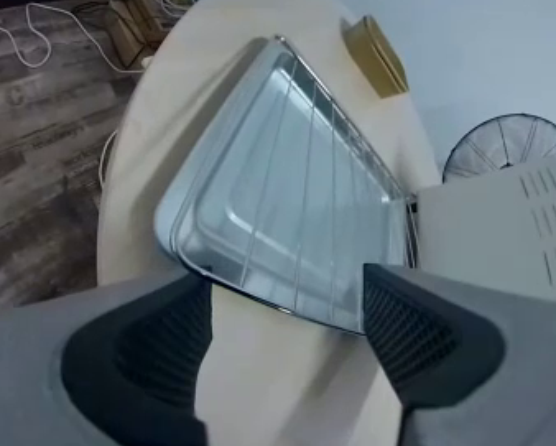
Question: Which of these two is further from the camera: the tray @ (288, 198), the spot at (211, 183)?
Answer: tray @ (288, 198)

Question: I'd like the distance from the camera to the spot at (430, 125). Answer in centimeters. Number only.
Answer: 138.5

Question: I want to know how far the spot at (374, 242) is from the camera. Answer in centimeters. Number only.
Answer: 30.3

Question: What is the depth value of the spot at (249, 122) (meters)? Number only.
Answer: 0.174

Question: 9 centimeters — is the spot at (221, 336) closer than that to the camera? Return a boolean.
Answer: false

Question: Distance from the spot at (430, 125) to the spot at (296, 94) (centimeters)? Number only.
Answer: 160.7

